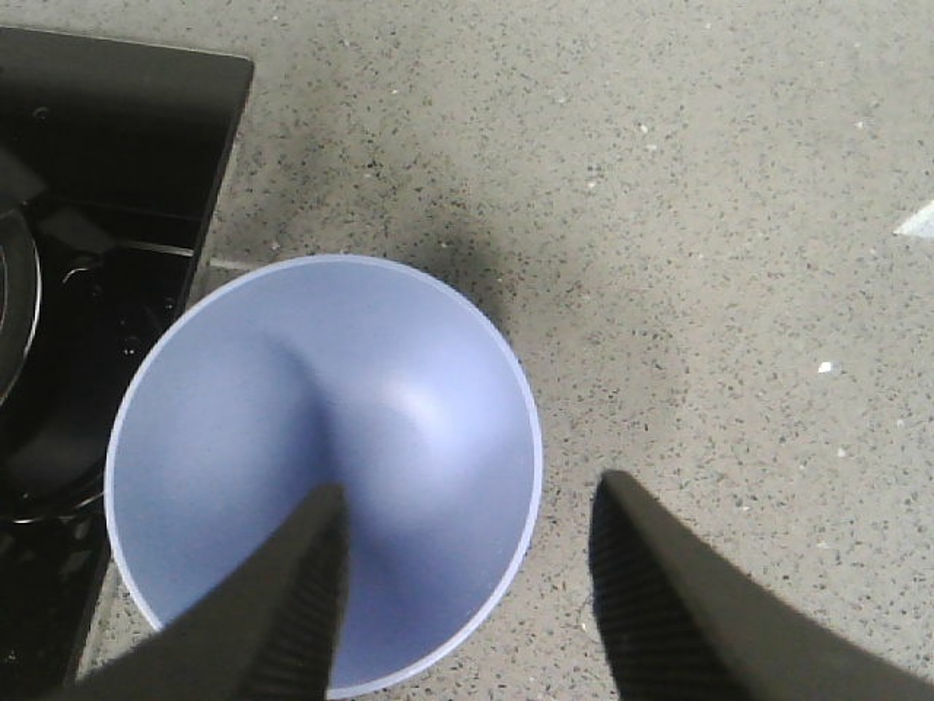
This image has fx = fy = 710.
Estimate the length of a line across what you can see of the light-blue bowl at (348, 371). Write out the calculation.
Physical size ≈ 14.8 cm
Opposite edges: (130, 385), (526, 545)
Size in the image = √((526 − 130)² + (545 − 385)²) = 427 px
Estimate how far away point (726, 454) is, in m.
0.312
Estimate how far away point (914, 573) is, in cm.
29.6
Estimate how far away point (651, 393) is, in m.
0.320
